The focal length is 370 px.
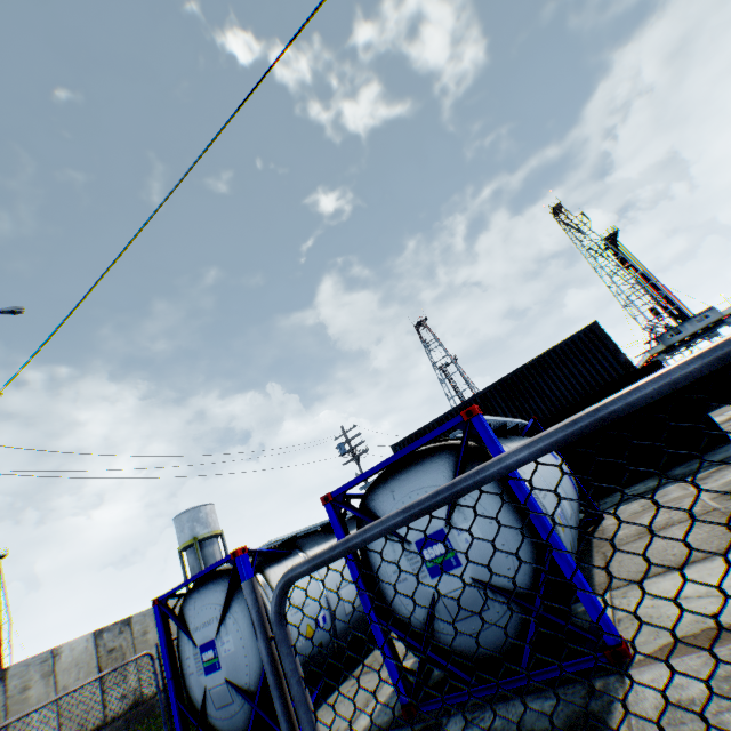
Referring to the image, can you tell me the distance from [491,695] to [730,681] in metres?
2.45

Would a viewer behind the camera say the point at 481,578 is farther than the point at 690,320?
No

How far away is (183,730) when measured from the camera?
6.94 m

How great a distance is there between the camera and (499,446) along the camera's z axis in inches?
188

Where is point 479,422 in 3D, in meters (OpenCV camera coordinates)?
(1.52, 0.76, 4.89)

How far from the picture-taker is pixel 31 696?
37.9ft

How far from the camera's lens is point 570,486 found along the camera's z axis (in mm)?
8391

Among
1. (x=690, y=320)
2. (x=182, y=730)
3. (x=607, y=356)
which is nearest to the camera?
(x=182, y=730)

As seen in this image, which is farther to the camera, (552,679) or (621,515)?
(621,515)

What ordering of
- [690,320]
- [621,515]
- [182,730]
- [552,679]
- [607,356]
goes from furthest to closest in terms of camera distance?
[690,320], [607,356], [621,515], [182,730], [552,679]

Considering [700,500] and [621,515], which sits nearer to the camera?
[700,500]

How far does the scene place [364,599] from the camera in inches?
211

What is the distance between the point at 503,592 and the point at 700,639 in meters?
1.82

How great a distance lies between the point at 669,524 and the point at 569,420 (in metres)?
8.00

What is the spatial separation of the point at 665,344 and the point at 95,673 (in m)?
62.0

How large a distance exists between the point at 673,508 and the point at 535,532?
4.10m

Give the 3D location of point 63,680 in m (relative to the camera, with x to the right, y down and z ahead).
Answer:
(-10.13, 10.55, 12.26)

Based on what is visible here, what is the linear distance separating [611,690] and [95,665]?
17.1 meters

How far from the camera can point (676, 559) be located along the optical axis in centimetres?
534

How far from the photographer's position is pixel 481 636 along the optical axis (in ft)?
15.1

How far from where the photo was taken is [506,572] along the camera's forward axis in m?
4.54

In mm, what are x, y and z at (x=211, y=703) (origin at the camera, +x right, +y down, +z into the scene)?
(-2791, 6132, 6641)

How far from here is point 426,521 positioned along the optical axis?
5.07m
